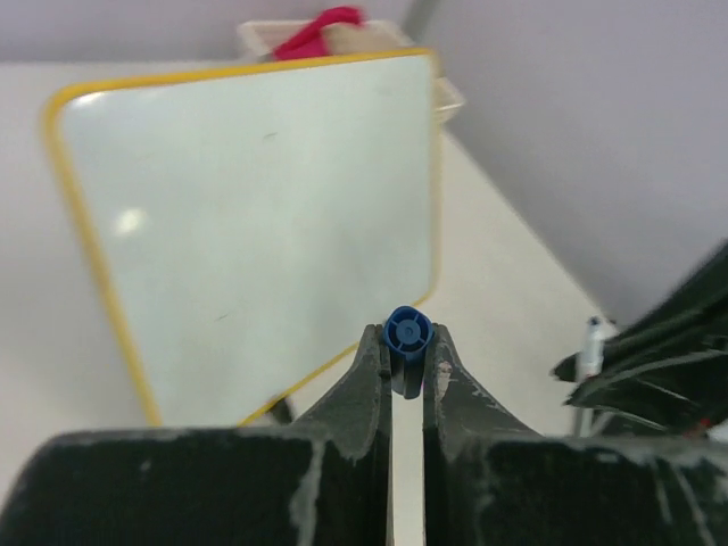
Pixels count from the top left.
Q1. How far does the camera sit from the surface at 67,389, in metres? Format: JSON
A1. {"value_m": 0.420}

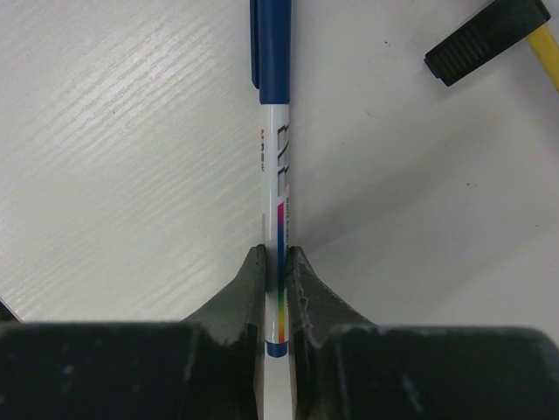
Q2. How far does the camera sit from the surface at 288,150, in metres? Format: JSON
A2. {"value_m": 0.137}

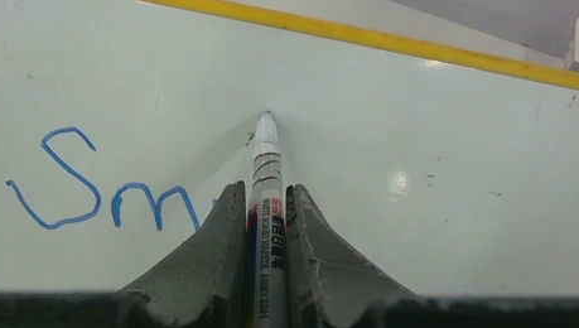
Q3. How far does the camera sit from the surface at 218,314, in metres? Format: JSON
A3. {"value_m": 0.069}

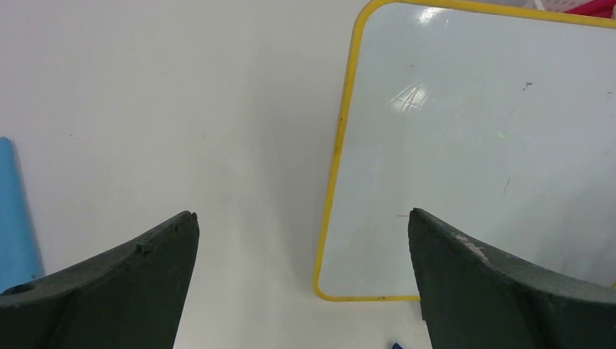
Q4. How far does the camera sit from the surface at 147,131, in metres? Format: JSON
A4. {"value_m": 0.418}

